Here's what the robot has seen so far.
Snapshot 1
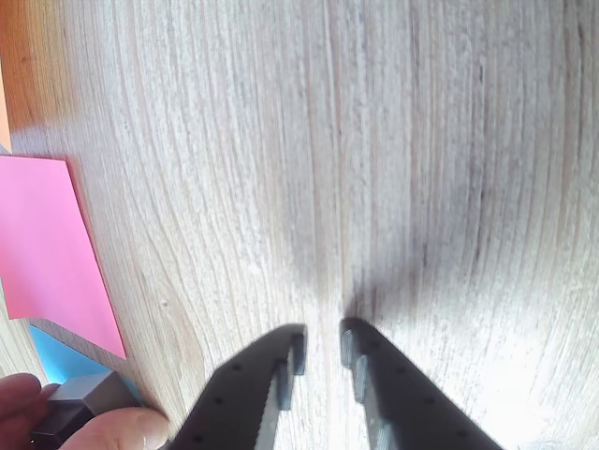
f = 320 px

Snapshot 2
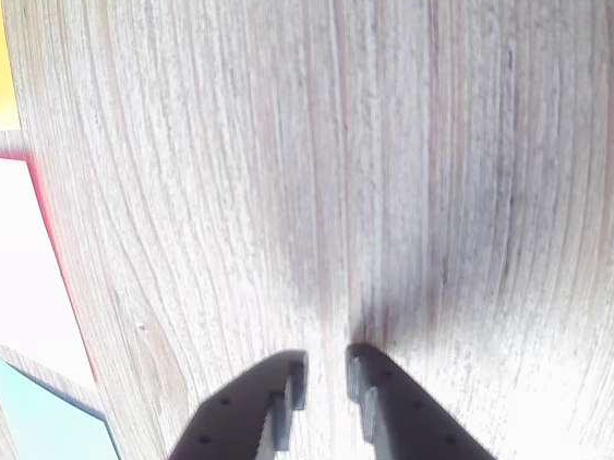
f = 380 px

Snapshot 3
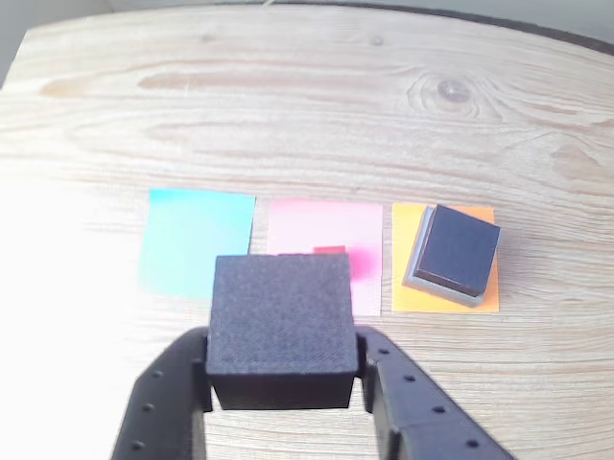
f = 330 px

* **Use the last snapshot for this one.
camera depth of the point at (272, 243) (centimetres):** 34.4
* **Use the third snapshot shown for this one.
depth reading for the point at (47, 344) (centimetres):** 32.7
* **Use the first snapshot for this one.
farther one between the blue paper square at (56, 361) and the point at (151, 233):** blue paper square at (56, 361)
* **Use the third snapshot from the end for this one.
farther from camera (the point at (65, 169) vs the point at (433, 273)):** point at (65, 169)
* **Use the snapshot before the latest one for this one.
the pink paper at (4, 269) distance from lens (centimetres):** 18.2
